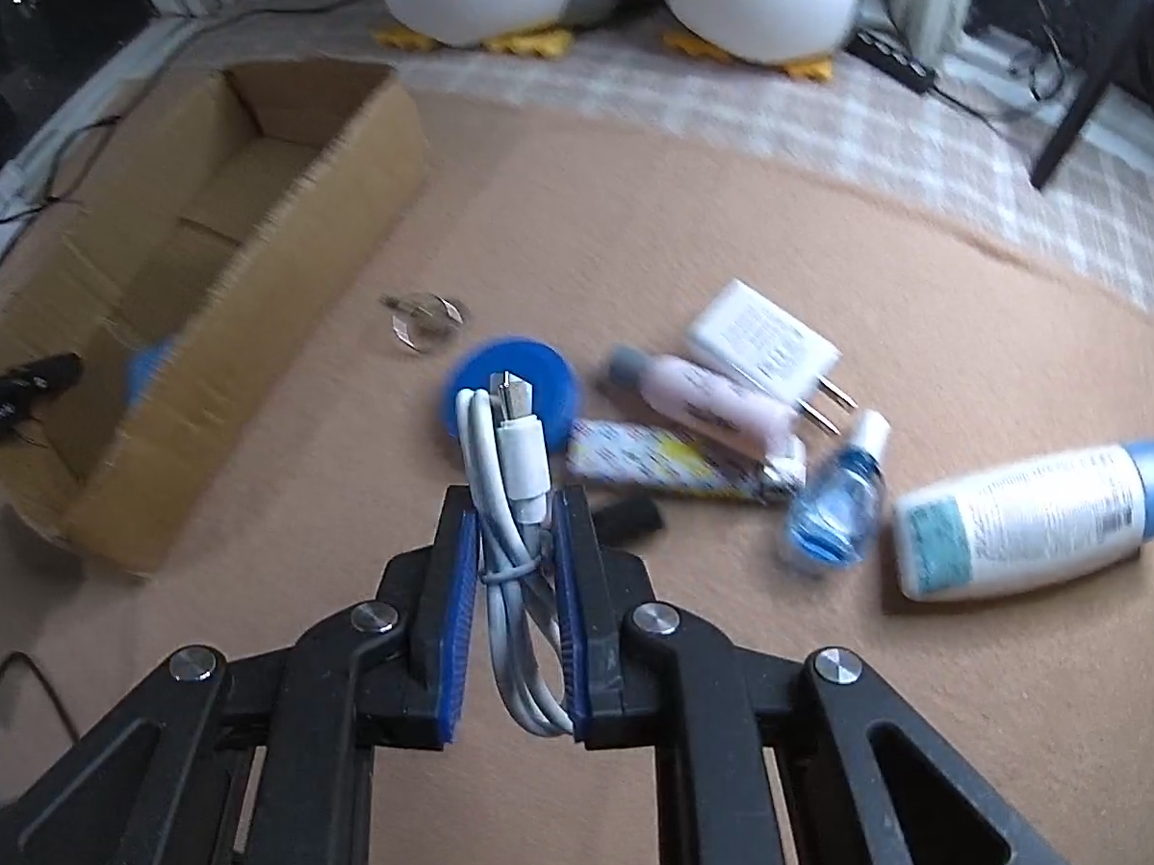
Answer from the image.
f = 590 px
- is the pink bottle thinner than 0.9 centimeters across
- no
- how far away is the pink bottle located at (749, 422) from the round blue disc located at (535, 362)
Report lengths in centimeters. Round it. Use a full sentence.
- Measured point to point, the round blue disc located at (535, 362) and the pink bottle located at (749, 422) are 8 centimeters apart.
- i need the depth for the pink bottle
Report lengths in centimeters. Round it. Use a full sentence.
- Along the camera's viewing axis, the pink bottle is 18 centimeters out.
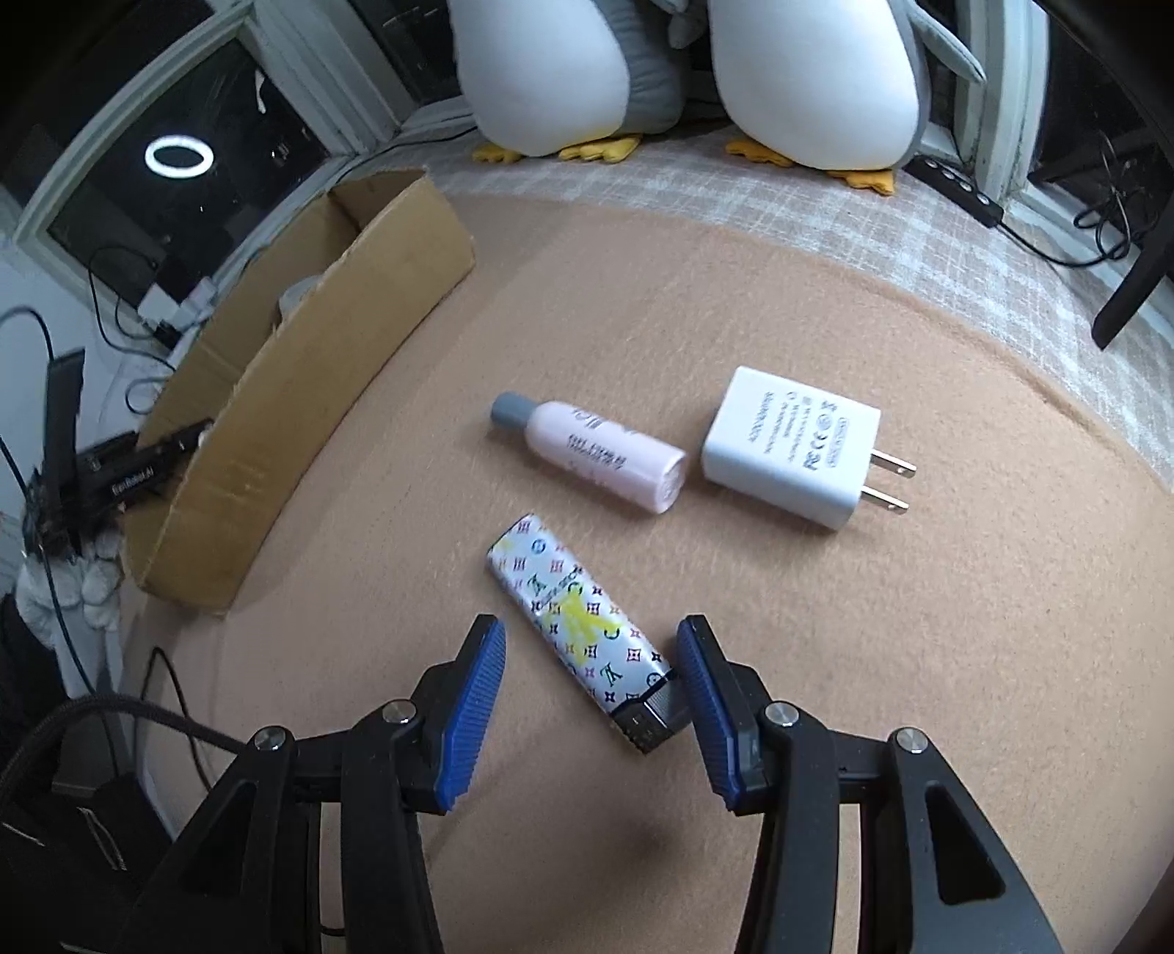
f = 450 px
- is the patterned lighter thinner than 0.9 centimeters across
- no
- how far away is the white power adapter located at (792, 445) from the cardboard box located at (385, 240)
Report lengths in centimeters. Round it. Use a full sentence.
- Measured point to point, the cardboard box located at (385, 240) and the white power adapter located at (792, 445) are 19 centimeters apart.
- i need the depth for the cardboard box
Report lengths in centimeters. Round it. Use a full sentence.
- Along the camera's viewing axis, the cardboard box is 17 centimeters out.
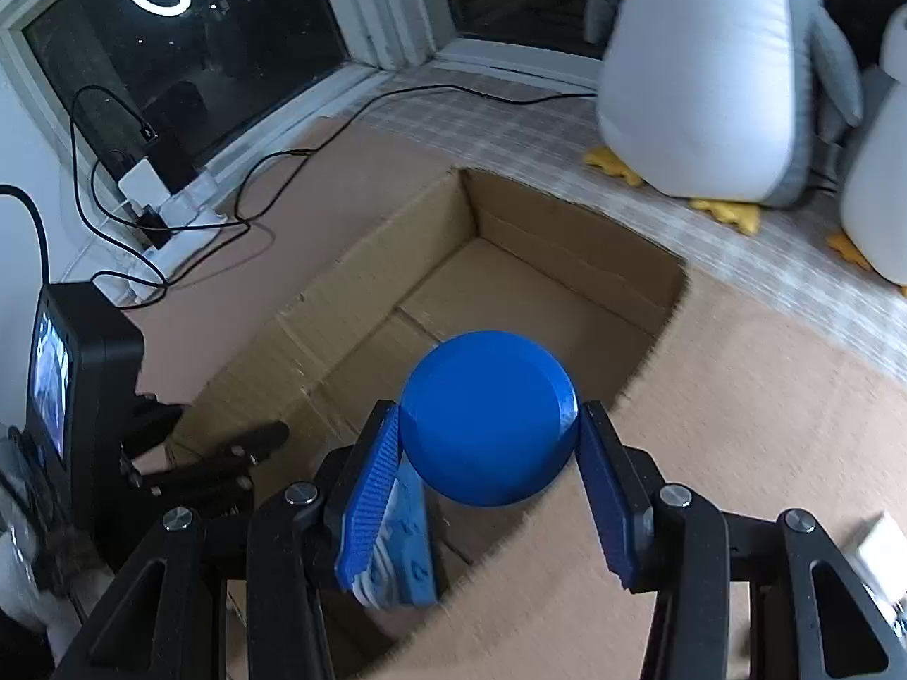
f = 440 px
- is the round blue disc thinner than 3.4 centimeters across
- no
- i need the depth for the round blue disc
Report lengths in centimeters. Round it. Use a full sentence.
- Along the camera's viewing axis, the round blue disc is 11 centimeters out.
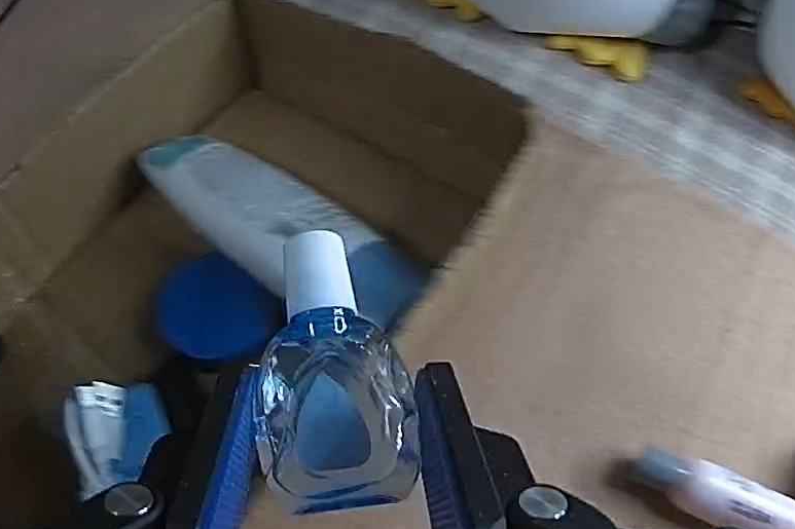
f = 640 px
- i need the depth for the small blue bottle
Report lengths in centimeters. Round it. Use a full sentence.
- Along the camera's viewing axis, the small blue bottle is 11 centimeters out.
